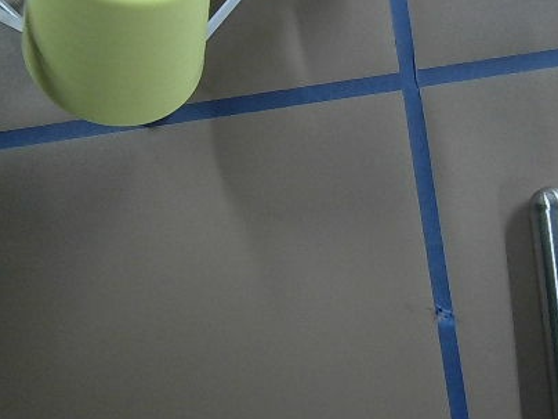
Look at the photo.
A string stretched from point (300, 156) to point (234, 245) would measure 2.4 in.
From point (235, 259) to point (321, 143) it is 3.2 in.
The estimated depth of point (234, 245) from the camera is 14.3 in.
